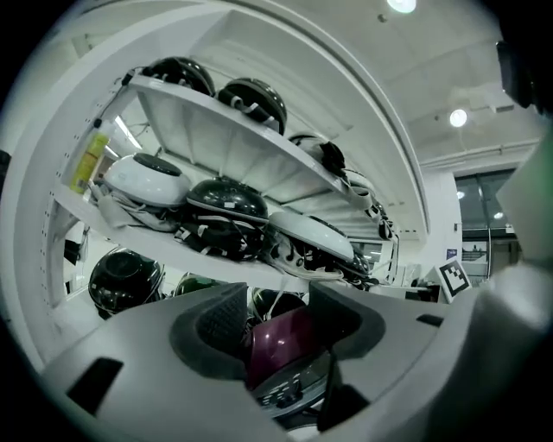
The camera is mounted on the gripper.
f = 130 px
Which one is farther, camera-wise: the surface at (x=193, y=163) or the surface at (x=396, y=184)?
the surface at (x=396, y=184)

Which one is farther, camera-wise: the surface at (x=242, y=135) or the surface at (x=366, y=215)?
the surface at (x=366, y=215)

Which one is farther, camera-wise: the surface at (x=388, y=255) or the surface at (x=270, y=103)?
the surface at (x=388, y=255)

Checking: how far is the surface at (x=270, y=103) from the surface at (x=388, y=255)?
454.0 cm

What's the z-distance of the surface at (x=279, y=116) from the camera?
37.5 cm

